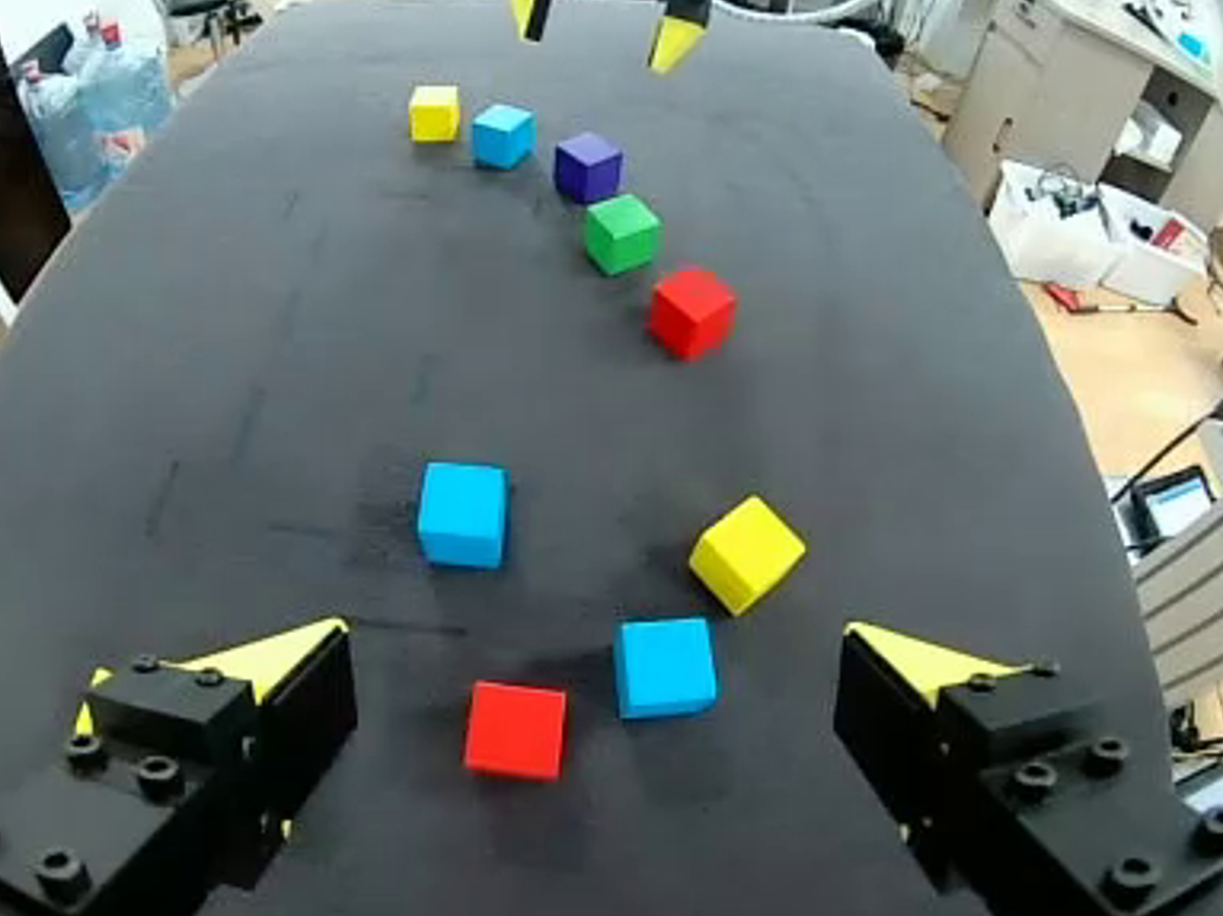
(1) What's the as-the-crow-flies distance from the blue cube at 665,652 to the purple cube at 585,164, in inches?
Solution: Straight line: 11.3 inches.
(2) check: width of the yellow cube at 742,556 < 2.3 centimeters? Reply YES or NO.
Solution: NO.
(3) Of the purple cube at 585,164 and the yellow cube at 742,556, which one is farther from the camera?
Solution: The purple cube is further.
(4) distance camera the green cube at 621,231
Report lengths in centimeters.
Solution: 35.6 centimeters.
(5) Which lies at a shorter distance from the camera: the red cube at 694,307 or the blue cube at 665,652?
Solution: The blue cube is closest.
